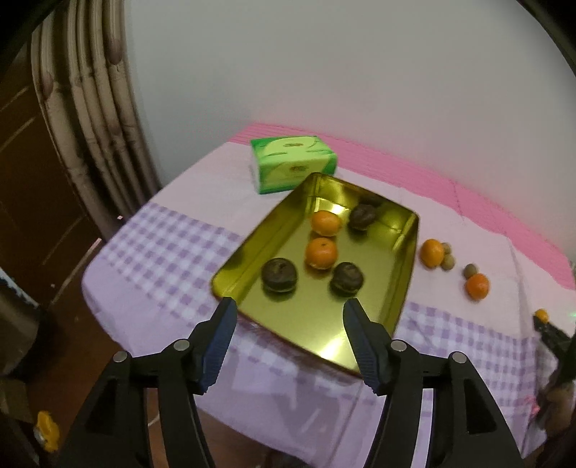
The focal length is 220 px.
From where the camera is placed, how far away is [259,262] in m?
0.269

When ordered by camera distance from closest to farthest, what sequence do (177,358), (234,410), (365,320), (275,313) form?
(177,358), (365,320), (234,410), (275,313)

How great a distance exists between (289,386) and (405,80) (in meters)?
0.574

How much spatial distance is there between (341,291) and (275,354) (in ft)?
0.344

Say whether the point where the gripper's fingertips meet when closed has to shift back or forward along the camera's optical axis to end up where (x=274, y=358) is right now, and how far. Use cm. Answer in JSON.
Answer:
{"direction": "forward", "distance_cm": 7.0}

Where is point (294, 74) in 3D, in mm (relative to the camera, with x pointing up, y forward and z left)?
(417, 431, -14)

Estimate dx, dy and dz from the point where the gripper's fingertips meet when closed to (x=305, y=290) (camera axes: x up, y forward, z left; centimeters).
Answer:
(-1.9, 12.1, -1.9)

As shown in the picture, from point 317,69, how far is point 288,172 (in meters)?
0.314

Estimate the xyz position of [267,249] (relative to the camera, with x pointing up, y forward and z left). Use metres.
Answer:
(-0.007, 0.282, 0.027)

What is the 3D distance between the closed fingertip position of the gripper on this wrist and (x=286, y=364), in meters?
0.108

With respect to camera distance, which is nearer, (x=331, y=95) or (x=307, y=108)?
(x=331, y=95)

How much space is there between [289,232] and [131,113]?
98.2 cm

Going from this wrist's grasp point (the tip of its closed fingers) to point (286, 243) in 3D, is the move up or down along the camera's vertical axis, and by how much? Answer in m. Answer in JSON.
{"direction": "up", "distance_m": 0.035}

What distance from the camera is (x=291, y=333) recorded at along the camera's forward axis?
0.716ft

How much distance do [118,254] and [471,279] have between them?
1.735 feet

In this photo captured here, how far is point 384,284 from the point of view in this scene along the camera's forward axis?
25.8 cm

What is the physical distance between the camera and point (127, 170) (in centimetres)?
79.9

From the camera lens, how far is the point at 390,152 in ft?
1.583

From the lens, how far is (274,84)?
0.468 m

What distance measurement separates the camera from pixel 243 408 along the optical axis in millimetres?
166

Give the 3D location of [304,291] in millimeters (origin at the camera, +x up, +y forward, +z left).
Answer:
(-55, 250, -17)

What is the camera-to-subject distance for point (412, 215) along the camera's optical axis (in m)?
0.278

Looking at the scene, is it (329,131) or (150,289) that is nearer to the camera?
(150,289)

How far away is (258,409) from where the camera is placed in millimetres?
166

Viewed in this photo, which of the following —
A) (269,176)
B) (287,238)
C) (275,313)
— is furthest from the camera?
(269,176)

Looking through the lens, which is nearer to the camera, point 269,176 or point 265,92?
point 269,176

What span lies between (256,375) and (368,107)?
55.3cm
